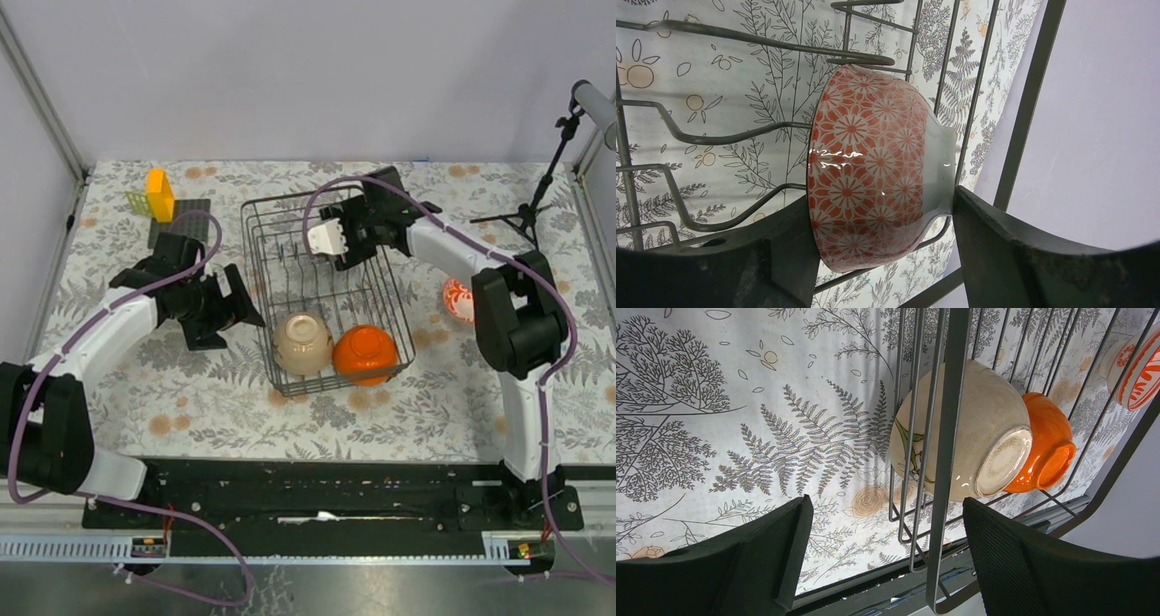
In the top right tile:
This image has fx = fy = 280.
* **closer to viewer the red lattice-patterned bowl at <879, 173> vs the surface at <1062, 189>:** red lattice-patterned bowl at <879, 173>
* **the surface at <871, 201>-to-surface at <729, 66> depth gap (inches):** 2.1
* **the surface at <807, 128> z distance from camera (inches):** 7.9
